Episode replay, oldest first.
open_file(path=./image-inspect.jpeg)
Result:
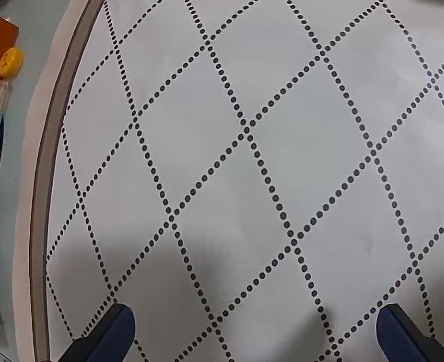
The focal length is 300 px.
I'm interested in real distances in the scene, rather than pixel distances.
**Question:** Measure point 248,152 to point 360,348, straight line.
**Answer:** 124 mm

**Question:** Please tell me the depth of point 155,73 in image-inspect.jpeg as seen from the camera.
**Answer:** 172 mm

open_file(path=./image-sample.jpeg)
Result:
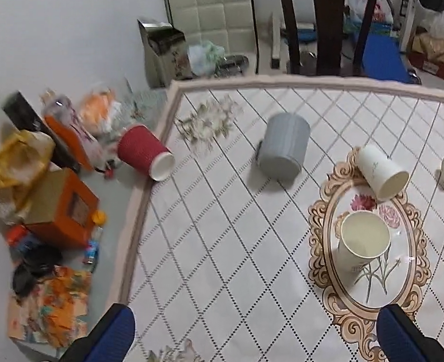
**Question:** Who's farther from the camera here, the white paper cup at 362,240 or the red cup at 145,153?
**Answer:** The red cup

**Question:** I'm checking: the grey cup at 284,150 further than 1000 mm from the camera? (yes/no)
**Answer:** No

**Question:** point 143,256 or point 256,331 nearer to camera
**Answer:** Point 256,331

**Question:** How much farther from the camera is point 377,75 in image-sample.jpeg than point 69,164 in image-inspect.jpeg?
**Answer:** 1265 mm

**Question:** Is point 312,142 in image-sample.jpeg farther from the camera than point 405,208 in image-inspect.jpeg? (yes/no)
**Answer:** Yes

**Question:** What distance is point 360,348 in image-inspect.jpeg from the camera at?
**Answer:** 128 mm

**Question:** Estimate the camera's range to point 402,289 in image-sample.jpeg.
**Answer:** 381 mm

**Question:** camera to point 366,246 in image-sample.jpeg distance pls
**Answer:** 363 mm

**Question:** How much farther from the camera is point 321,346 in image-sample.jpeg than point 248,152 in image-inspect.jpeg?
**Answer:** 208 mm

